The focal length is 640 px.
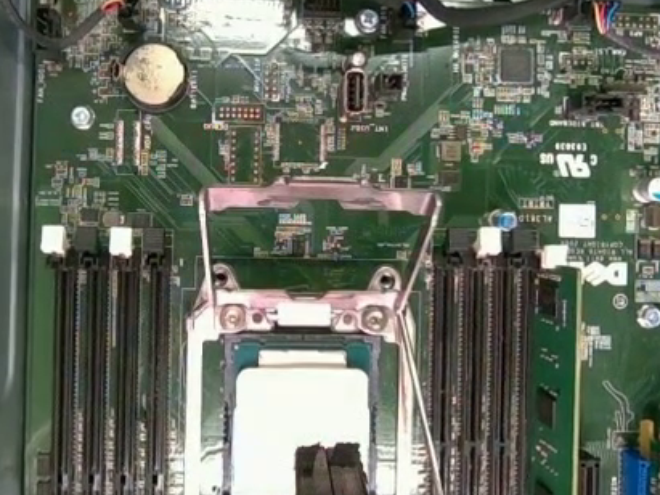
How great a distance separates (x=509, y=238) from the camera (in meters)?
0.206

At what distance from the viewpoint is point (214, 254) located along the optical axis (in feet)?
0.687

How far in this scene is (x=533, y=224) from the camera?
22.3 centimetres

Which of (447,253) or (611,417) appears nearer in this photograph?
(447,253)

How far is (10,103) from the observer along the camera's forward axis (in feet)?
0.622

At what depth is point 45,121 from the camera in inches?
7.96

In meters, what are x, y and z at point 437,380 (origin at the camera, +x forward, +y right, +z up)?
(0.219, 0.036, -0.044)

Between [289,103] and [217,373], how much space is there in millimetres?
93

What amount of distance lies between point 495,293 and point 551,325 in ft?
0.068

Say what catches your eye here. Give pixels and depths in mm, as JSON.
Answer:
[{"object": "cpu", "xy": [294, 434], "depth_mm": 207}, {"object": "motherboard", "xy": [294, 137], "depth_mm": 212}]

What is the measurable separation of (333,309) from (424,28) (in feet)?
0.328

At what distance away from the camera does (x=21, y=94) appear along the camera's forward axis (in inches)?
7.69

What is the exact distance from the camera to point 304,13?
0.684 ft

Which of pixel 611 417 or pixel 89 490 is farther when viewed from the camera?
pixel 611 417

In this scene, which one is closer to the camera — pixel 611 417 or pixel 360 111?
pixel 360 111

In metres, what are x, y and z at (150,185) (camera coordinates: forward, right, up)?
(0.207, -0.060, 0.021)

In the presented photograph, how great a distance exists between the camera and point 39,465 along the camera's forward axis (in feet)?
0.673

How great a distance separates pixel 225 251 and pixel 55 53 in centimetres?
8.7
